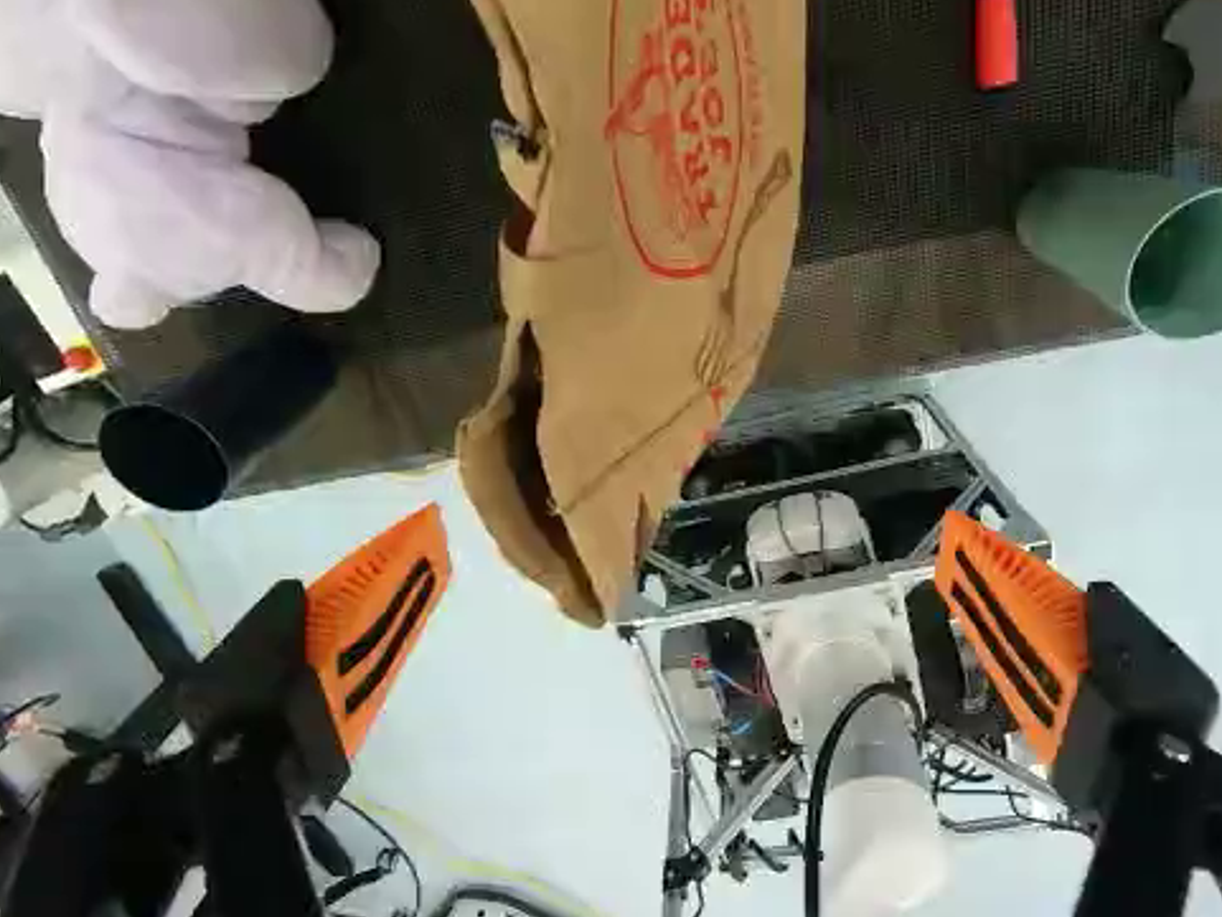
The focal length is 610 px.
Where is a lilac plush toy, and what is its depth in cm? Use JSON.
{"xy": [148, 39], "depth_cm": 31.1}
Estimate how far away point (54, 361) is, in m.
0.72
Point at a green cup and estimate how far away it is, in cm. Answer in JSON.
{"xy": [1187, 255], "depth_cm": 39.7}
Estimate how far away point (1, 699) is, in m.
1.72
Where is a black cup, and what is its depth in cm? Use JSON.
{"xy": [250, 394], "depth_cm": 45.8}
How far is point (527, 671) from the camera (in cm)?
159.0
